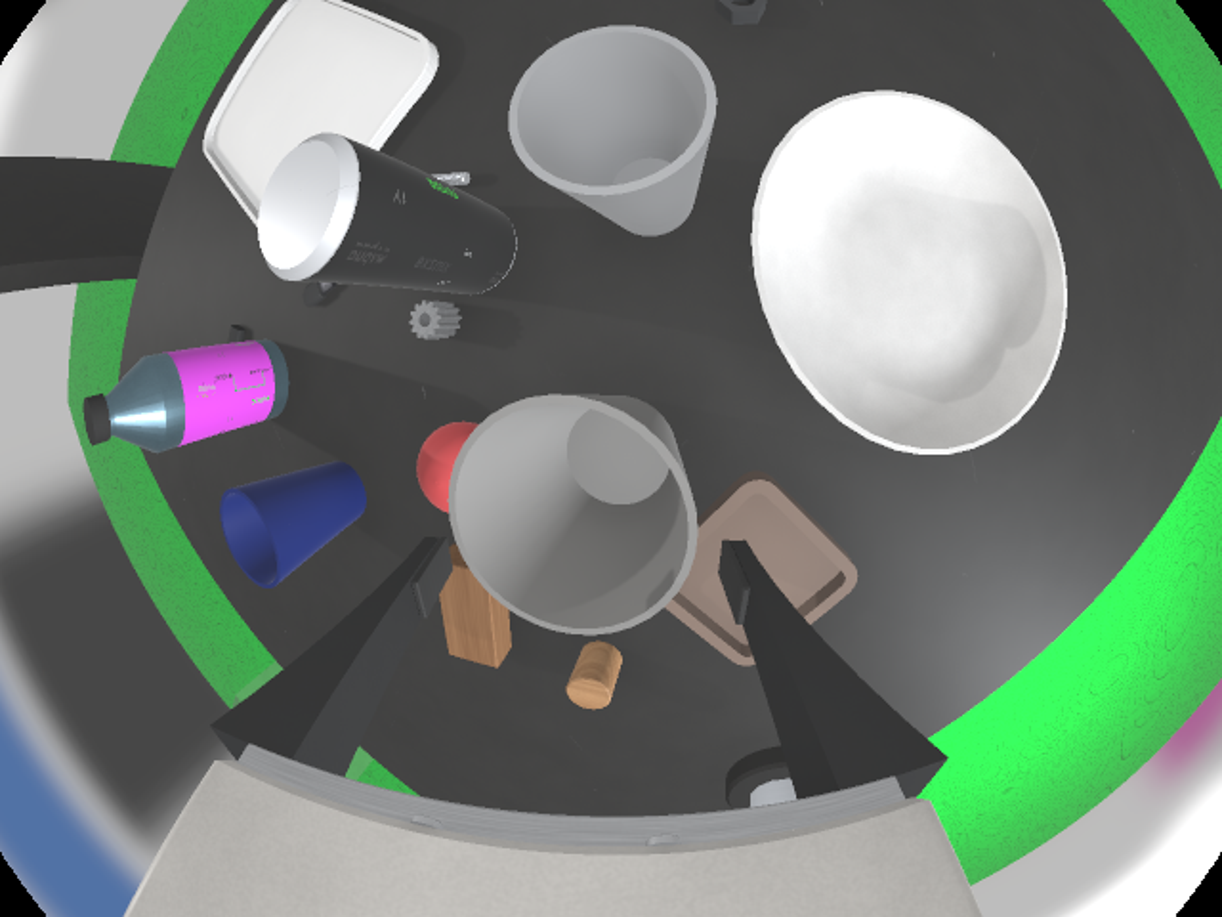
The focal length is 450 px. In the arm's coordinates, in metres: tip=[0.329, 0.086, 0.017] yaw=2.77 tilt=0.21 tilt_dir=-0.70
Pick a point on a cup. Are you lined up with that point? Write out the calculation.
Cup: at (575, 511)
Where the gripper would land: (635, 462)
Error right in the image ≈ -0.028 m
Error up in the image ≈ -0.022 m
Image right, in the arm's axes = (cos(yaw), sin(yaw)) = (cos(2.77), sin(2.77)) = (-0.932, 0.363)
Image up, in the arm's axes = (-sin(yaw), cos(yaw)) = (-0.363, -0.932)
Move = error right × image right + error up × image up = -0.028 × (-0.932, 0.363) + (-0.022) × (-0.363, -0.932) = (0.034, 0.010) m
Goal = tip + move = (0.329, 0.086) + (0.034, 0.010) = (0.363, 0.096) m
Distance to move = √(0.034² + 0.010²) = 0.035 m
Lined up (within 0.02 m)? 0.035 ≥ 0.02, so no
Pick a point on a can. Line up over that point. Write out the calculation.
Can: at (379, 222)
Where the gripper would land: (635, 462)
Error right in the image ≈ -0.068 m
Error up in the image ≈ 0.110 m
Image right, in the arm's axes = (cos(yaw), sin(yaw)) = (cos(2.77), sin(2.77)) = (-0.932, 0.363)
Image up, in the arm's axes = (-sin(yaw), cos(yaw)) = (-0.363, -0.932)
Move = error right × image right + error up × image up = -0.068 × (-0.932, 0.363) + 0.110 × (-0.363, -0.932) = (0.023, -0.127) m
Goal = tip + move = (0.329, 0.086) + (0.023, -0.127) = (0.352, -0.041) m
Distance to move = √(0.023² + (-0.127)²) = 0.129 m
Already lined up (within 0.02 m)? 0.129 ≥ 0.02, so no
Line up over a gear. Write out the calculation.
Gear: at (440, 319)
Where the gripper would land: (635, 462)
Error right in the image ≈ -0.105 m
Error up in the image ≈ 0.079 m
Image right, in the arm's axes = (cos(yaw), sin(yaw)) = (cos(2.77), sin(2.77)) = (-0.932, 0.363)
Image up, in the arm's axes = (-sin(yaw), cos(yaw)) = (-0.363, -0.932)
Move = error right × image right + error up × image up = -0.105 × (-0.932, 0.363) + 0.079 × (-0.363, -0.932) = (0.069, -0.112) m
Goal = tip + move = (0.329, 0.086) + (0.069, -0.112) = (0.398, -0.026) m
Distance to move = √(0.069² + (-0.112)²) = 0.132 m
Already lined up (within 0.02 m)? 0.132 ≥ 0.02, so no
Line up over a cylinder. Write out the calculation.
Cylinder: at (594, 675)
Where the gripper would land: (635, 462)
Error right in the image ≈ -0.017 m
Error up in the image ≈ -0.126 m
Image right, in the arm's axes = (cos(yaw), sin(yaw)) = (cos(2.77), sin(2.77)) = (-0.932, 0.363)
Image up, in the arm's axes = (-sin(yaw), cos(yaw)) = (-0.363, -0.932)
Move = error right × image right + error up × image up = -0.017 × (-0.932, 0.363) + (-0.126) × (-0.363, -0.932) = (0.062, 0.111) m
Goal = tip + move = (0.329, 0.086) + (0.062, 0.111) = (0.391, 0.197) m
Distance to move = √(0.062² + 0.111²) = 0.127 m
Already lined up (within 0.02 m)? 0.127 ≥ 0.02, so no
